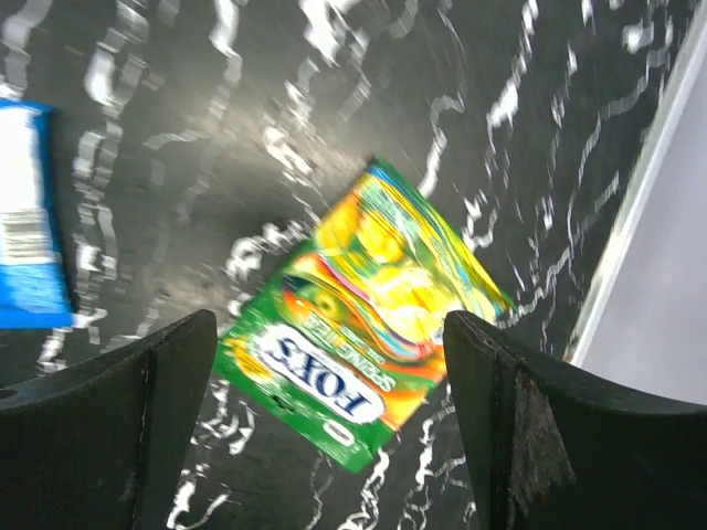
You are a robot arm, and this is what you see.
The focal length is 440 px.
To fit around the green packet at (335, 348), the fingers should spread 16.8 cm.
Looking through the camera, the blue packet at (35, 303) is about 24.3 cm away.
